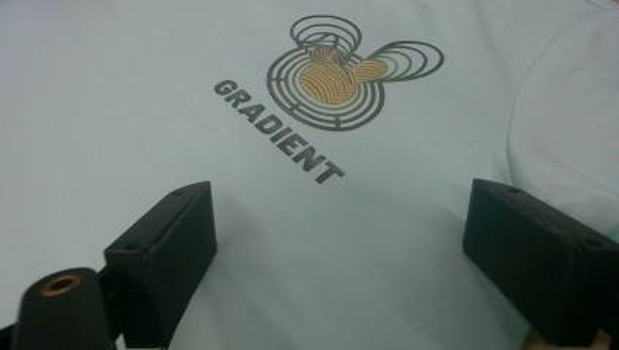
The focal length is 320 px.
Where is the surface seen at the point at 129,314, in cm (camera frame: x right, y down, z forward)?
(-3.7, 2.9, 6.5)

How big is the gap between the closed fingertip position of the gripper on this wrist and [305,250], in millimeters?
25

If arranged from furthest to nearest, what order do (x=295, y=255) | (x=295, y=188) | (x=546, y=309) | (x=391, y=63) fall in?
(x=391, y=63) → (x=295, y=188) → (x=295, y=255) → (x=546, y=309)

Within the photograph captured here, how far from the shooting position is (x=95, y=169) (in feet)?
0.48

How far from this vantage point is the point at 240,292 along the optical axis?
107mm

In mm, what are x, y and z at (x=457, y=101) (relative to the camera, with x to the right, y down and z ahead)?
(82, -40, 174)

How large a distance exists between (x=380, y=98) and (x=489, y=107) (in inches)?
2.34

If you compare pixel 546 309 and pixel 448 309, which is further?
pixel 448 309

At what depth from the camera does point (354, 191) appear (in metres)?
0.14

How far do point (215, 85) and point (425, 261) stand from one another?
140 mm

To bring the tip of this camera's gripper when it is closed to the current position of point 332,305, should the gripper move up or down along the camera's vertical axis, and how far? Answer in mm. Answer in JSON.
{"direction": "down", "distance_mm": 36}

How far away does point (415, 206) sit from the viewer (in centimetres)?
13.2

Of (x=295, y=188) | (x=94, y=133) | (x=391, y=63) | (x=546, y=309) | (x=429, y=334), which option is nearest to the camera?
(x=546, y=309)

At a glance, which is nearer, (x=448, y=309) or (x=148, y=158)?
(x=448, y=309)

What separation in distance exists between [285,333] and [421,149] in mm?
106

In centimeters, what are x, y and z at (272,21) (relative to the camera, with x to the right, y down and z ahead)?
(-2.3, -9.7, 19.9)

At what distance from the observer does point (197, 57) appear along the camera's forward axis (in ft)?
0.61

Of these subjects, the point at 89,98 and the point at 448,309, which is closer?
the point at 448,309

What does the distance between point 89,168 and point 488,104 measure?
20.4 cm

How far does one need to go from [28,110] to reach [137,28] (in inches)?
3.04

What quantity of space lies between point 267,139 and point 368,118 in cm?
5.4

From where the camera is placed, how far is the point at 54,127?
0.16 m

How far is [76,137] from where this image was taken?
0.16 metres

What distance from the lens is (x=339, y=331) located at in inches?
3.81

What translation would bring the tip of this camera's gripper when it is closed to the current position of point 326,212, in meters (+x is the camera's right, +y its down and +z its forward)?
(-0.002, 0.009, 0.019)

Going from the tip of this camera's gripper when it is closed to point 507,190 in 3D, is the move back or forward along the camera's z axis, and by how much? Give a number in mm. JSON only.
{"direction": "back", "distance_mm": 24}

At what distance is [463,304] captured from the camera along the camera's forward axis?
0.10m
